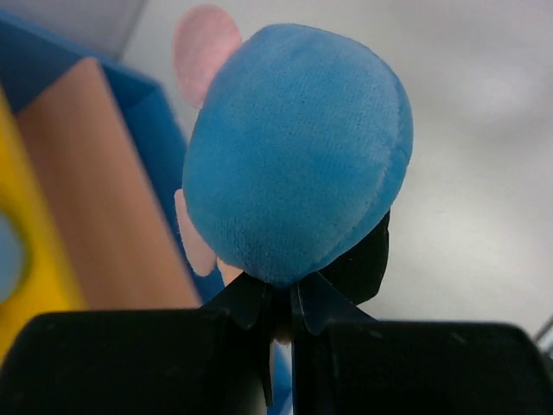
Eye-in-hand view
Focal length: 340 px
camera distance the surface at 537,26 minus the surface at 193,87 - 264 mm.
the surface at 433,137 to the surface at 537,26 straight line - 155 mm.
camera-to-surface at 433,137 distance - 413 mm.
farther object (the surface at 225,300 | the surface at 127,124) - The surface at 127,124.
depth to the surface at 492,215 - 395 mm.
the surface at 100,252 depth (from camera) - 419 mm.
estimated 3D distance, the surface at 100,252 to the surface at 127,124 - 241 mm.
